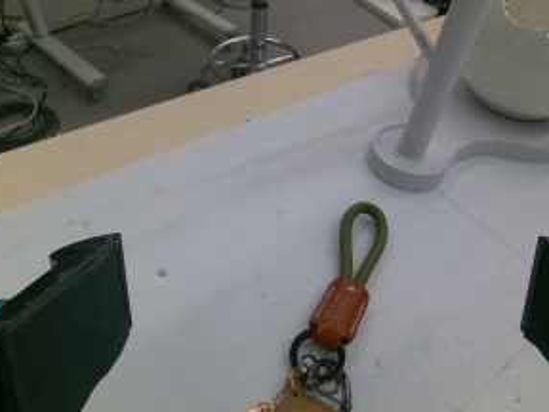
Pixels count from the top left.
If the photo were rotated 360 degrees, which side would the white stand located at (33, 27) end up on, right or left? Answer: left
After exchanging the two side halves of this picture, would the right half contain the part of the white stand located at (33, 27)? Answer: yes
